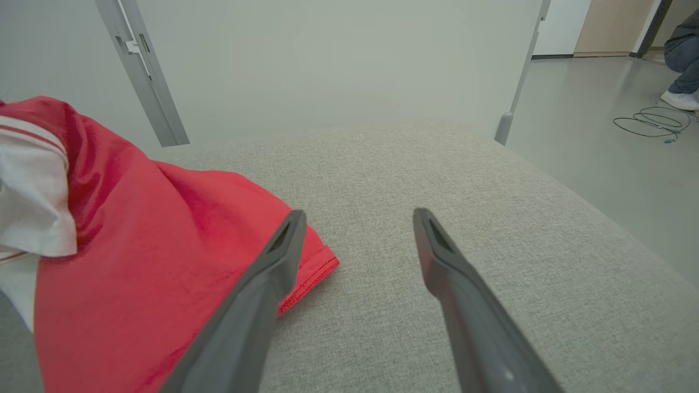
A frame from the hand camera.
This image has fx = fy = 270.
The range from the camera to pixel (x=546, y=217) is 26.7 centimetres.
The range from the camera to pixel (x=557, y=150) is 147.9 centimetres.
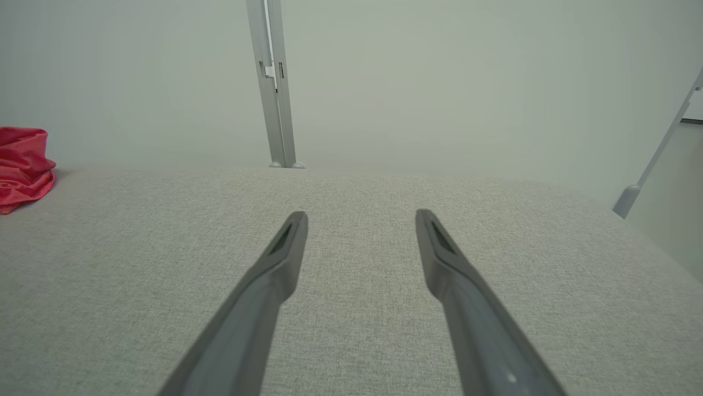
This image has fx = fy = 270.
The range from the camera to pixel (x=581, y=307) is 23.0 centimetres.
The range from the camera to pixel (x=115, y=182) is 40.7 centimetres.
